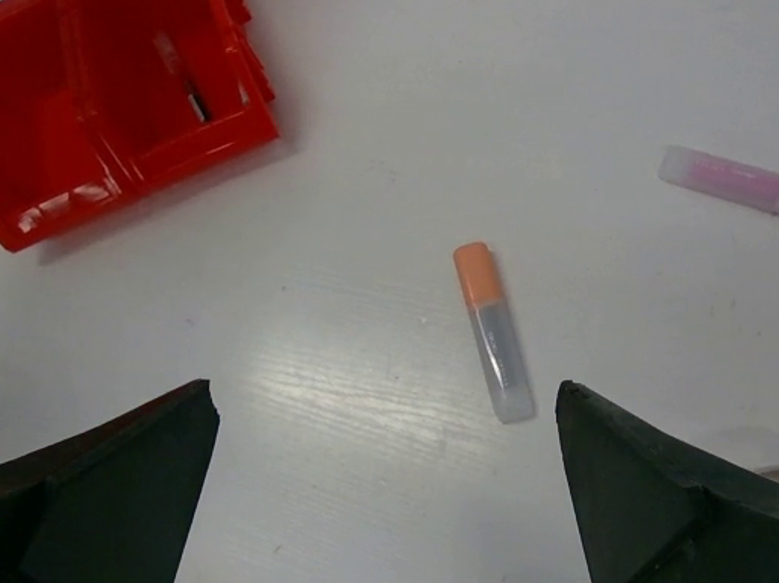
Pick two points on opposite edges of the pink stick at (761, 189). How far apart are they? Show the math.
Actual size ≈ 2.5 cm
Endpoints: (757, 209), (767, 169)
Size in pixels = √((767 - 757)² + (209 - 169)²) = 41 px
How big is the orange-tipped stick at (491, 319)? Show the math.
Actual size ≈ 11.9 cm
Endpoints: (470, 242), (519, 421)
Size in pixels = √((519 - 470)² + (421 - 242)²) = 186 px
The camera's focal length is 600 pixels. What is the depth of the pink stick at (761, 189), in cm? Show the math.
Distance from the camera = focal length × actual size / size in pixels = 600 × 2.5 / 41 = 36.6 cm
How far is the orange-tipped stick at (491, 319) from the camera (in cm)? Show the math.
Distance from the camera = focal length × actual size / size in pixels = 600 × 11.9 / 186 = 38.4 cm
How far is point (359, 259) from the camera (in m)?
0.426
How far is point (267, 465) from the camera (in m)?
0.400
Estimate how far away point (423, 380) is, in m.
0.392
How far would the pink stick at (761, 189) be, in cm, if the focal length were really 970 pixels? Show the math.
Distance from the camera = focal length × actual size / size in pixels = 970 × 2.5 / 41 = 59.1 cm
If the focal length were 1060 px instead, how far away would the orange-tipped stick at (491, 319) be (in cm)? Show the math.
Distance from the camera = focal length × actual size / size in pixels = 1060 × 11.9 / 186 = 67.8 cm
